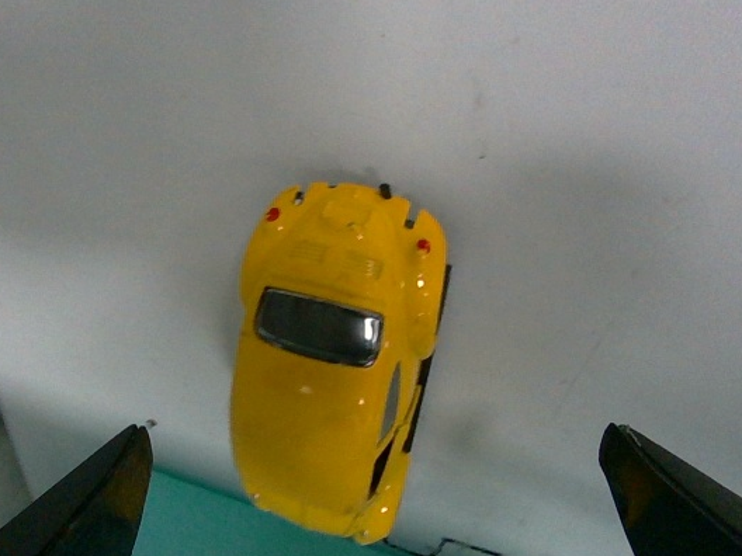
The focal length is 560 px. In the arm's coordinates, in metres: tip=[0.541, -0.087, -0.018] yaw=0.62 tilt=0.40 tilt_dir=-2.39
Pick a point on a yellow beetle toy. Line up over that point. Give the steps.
Yellow beetle toy: pixel (335, 358)
Going straight down, the gripper lands at: (376, 407)
Error right in the image ~ -0.009 m
Error up in the image ~ 0.008 m
Image right, in the arm's axes = (cos(yaw), sin(yaw)) = (cos(0.62), sin(0.62)) = (0.814, 0.581)
Image up, in the arm's axes = (-sin(yaw), cos(yaw)) = (-0.581, 0.814)
Move = error right * image right + error up * image up = -0.009 * (0.814, 0.581) + 0.008 * (-0.581, 0.814) = (-0.012, 0.001) m
Target = tip + move = (0.541, -0.087) + (-0.012, 0.001) = (0.529, -0.086) m
Length of the move = sqrt((-0.012)**2 + 0.001**2) = 0.012 m
Lined up already (within 0.02 m)? 0.012 < 0.02, so yes
